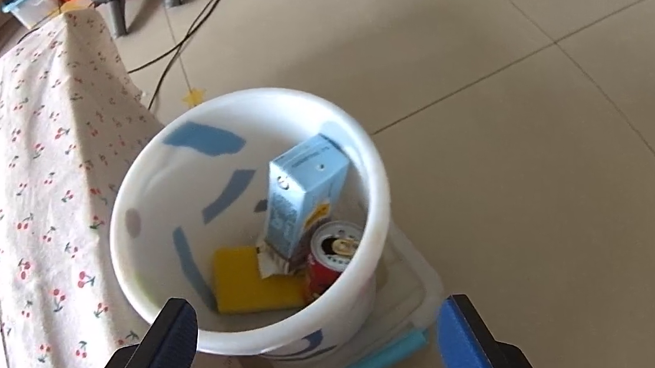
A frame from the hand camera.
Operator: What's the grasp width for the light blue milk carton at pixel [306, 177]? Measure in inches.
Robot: 2 inches.
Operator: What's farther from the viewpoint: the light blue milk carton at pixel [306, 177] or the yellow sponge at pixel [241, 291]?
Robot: The yellow sponge.
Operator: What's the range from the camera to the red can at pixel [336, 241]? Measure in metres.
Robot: 0.34 metres.
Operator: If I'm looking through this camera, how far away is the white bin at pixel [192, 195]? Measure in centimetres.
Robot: 36 centimetres.
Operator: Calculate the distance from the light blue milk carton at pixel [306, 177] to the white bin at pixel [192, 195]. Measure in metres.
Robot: 0.12 metres.
